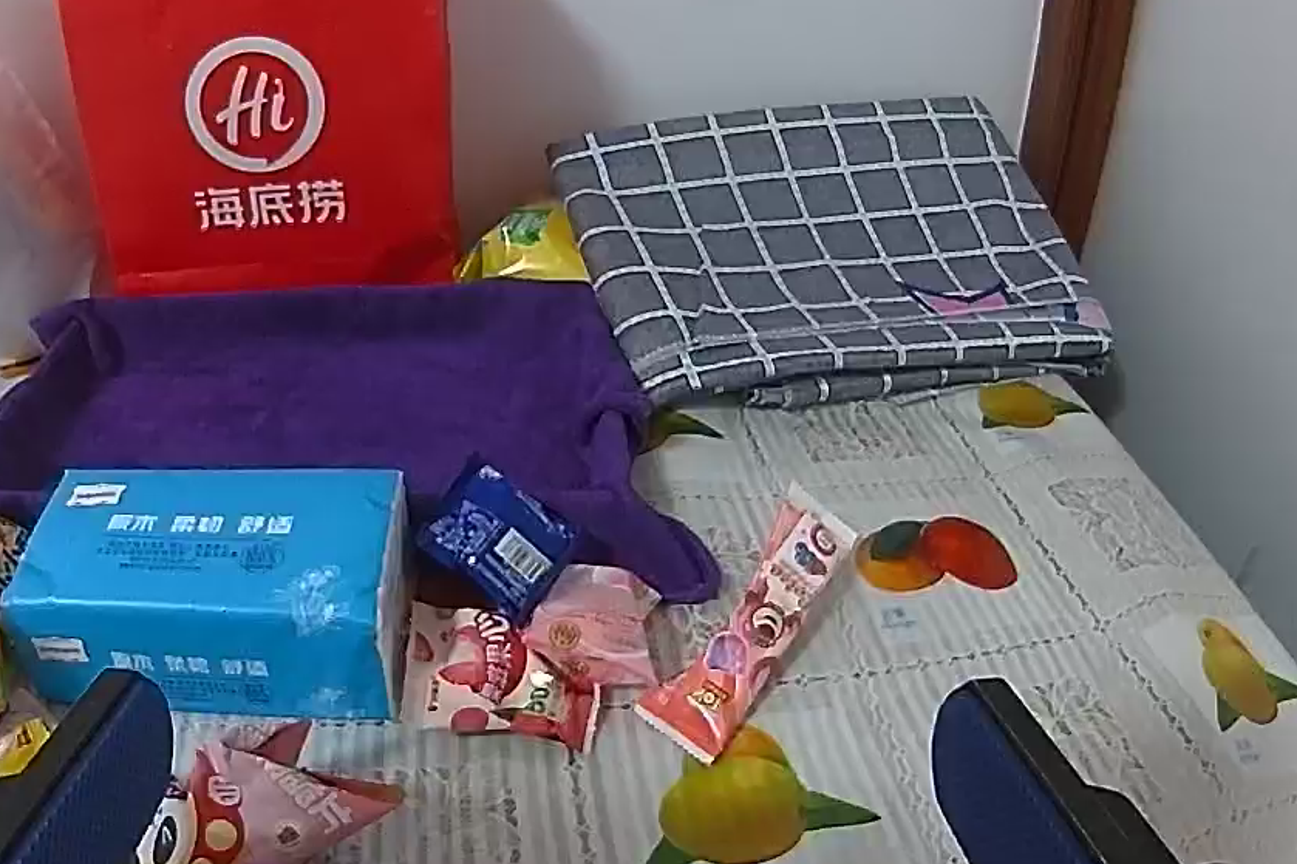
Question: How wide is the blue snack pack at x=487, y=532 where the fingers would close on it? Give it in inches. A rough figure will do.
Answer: 2 inches

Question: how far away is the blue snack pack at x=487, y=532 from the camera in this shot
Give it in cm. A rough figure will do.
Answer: 38 centimeters

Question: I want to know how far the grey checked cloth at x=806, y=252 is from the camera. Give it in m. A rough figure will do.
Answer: 0.59 meters

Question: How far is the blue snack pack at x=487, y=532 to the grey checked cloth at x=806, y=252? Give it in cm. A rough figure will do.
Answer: 32 centimeters

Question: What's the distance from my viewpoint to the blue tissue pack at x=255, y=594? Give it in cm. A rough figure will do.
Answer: 32 centimeters

